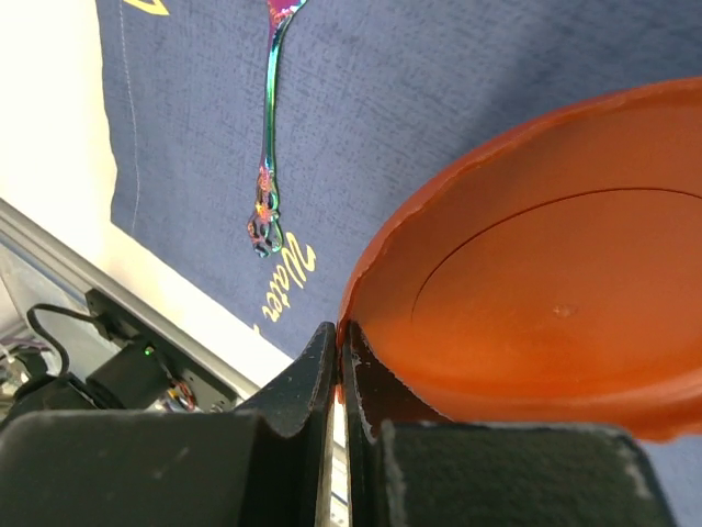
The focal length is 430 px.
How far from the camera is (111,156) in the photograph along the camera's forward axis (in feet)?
0.970

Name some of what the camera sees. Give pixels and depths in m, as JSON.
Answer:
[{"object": "plate", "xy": [548, 306], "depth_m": 0.163}]

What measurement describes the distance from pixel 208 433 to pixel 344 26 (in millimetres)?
165

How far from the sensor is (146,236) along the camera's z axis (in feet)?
1.059

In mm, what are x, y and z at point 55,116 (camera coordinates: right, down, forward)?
(-212, -108, 305)

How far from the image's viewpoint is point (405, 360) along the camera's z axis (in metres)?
0.167

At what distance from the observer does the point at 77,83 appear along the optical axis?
26.9 centimetres

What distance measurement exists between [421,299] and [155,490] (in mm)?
130

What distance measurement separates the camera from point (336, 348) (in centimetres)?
11.8

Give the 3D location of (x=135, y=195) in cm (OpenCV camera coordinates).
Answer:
(-15.2, -5.0, 30.2)

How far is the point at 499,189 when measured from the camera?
129 millimetres

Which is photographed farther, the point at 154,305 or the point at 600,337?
the point at 154,305

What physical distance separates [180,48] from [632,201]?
204mm

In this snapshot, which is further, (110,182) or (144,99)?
(110,182)

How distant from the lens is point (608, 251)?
0.476 feet

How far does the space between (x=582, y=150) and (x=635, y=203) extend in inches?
1.07

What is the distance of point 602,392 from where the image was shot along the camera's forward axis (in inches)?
7.01

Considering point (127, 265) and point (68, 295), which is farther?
point (68, 295)
